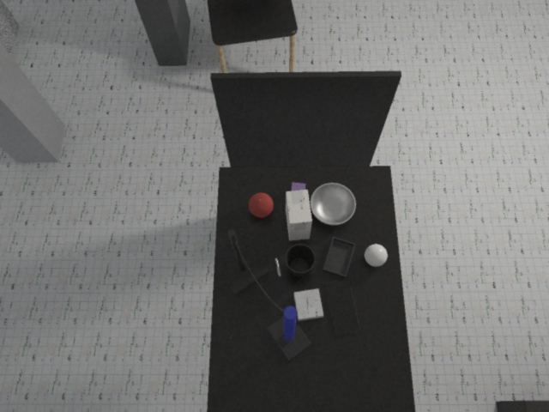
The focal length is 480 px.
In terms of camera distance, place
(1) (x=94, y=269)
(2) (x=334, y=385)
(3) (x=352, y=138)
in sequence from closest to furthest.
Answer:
(2) (x=334, y=385), (3) (x=352, y=138), (1) (x=94, y=269)

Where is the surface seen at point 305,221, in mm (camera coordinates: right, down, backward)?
(89, 45, -1380)

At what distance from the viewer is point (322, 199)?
5.133 ft

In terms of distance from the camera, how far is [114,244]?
2.524m

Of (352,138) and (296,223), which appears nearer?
(296,223)

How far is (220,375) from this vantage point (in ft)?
4.503

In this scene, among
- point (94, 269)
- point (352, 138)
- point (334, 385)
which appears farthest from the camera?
point (94, 269)

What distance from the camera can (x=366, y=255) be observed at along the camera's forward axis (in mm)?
1451

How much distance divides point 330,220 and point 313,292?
0.804 ft

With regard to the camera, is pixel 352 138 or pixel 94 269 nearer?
pixel 352 138

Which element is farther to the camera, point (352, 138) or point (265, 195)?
point (352, 138)

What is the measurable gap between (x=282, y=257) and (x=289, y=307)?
1.492 ft

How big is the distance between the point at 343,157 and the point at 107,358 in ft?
4.775

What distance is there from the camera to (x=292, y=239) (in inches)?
59.37

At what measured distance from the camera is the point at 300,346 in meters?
1.384

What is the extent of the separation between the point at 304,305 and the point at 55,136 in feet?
6.344

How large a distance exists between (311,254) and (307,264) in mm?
74

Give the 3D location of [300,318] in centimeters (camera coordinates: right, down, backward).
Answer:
(7.6, 32.4, -140.2)

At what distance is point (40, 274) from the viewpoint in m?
2.470

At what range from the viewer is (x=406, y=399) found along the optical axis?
4.392 ft

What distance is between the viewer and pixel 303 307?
1.413m

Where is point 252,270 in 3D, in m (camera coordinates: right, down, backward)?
(-0.067, 0.197, -1.472)

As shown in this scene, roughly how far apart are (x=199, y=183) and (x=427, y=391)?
5.059 ft
